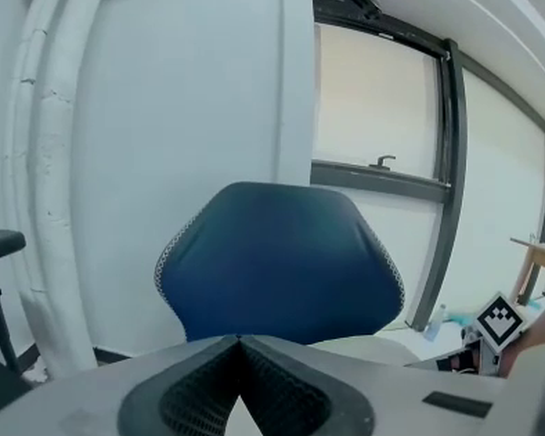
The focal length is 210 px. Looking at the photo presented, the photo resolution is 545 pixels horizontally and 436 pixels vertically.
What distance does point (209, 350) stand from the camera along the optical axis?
0.277 feet

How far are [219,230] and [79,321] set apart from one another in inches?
19.21

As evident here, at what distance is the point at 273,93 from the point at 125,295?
0.811 meters

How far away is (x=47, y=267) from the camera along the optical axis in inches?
12.77

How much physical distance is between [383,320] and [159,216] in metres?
0.615

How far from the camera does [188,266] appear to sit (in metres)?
0.357

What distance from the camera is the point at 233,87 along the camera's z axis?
541mm

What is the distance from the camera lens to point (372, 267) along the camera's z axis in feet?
1.200

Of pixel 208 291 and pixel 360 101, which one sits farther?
pixel 360 101

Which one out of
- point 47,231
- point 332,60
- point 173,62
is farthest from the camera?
point 332,60

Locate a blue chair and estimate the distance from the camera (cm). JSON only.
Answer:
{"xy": [280, 260], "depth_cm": 37.4}

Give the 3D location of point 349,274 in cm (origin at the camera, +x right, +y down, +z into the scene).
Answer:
(14.1, 10.0, 37.1)

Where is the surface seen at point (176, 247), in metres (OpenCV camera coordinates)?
(-0.176, 0.053, 0.355)

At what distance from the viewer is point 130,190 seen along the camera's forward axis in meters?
0.540

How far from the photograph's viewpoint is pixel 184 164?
1.818 ft

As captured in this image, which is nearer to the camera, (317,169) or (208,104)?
(208,104)

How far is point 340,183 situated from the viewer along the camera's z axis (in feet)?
2.988

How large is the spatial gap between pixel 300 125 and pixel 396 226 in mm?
771
